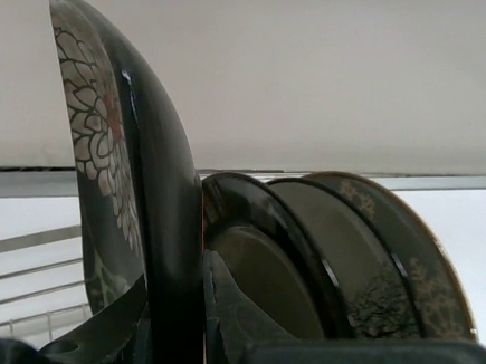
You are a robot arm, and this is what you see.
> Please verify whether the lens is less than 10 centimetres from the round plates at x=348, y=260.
nope
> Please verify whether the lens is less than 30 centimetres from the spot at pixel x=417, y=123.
nope
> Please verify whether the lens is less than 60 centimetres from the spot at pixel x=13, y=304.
yep
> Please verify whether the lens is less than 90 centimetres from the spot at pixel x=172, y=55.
yep
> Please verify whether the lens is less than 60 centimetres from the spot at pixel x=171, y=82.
yep
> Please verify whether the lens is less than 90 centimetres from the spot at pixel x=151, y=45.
yep
